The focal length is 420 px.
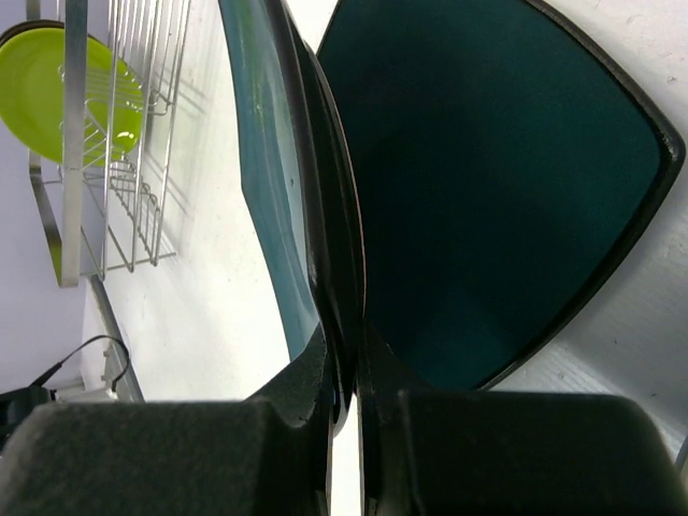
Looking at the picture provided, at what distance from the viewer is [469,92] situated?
16.9 centimetres

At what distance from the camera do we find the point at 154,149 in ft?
1.675

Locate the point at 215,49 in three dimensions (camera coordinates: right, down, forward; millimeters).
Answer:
(-119, -187, 372)

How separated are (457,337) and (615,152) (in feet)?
0.295

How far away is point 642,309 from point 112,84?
48.2 cm

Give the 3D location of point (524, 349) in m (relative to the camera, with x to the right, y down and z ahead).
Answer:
(0.065, 0.033, 0.156)

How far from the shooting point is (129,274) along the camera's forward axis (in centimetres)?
63.5

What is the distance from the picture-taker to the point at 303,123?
11.1 centimetres

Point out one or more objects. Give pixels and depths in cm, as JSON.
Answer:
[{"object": "green plate", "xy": [32, 91], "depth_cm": 45.8}]

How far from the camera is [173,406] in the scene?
0.034 metres

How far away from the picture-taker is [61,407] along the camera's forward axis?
3.4 centimetres

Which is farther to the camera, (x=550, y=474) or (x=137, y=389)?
(x=137, y=389)

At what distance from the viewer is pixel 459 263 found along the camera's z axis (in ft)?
0.578

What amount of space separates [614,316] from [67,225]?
41.1 centimetres

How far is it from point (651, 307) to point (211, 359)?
374 mm

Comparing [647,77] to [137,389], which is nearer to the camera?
[647,77]

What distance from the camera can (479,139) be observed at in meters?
0.166

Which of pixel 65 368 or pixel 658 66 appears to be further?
pixel 65 368
